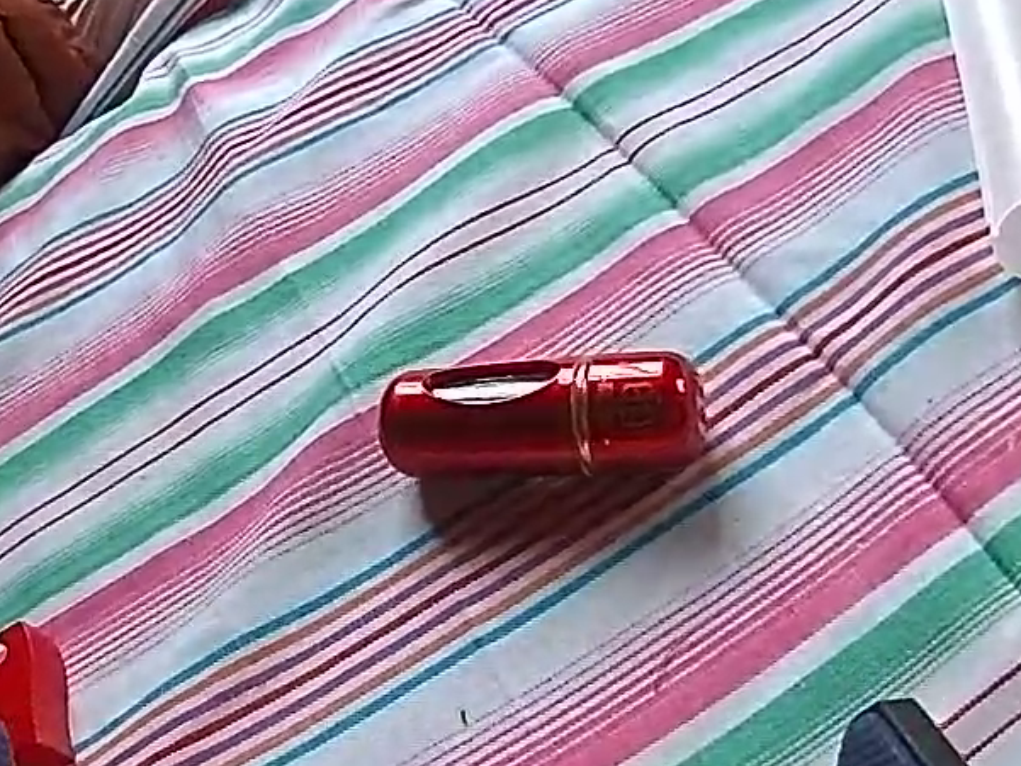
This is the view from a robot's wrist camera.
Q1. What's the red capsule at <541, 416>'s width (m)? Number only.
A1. 0.026

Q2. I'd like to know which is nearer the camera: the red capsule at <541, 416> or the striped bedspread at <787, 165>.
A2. red capsule

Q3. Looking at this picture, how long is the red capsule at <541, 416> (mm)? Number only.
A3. 73

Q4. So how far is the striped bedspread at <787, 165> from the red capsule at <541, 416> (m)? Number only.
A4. 0.108

